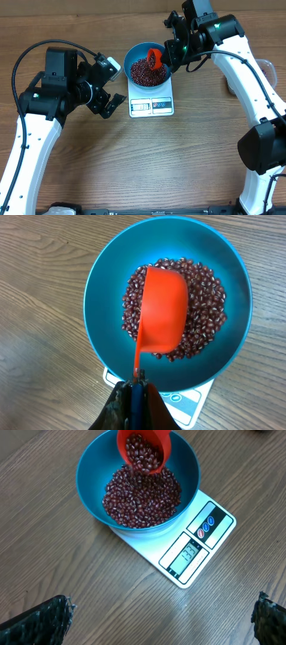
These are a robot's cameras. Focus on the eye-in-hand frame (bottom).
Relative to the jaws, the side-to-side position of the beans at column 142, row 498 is 33 millimetres to the left.
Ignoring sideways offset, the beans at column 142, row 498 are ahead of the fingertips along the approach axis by 226 millimetres.
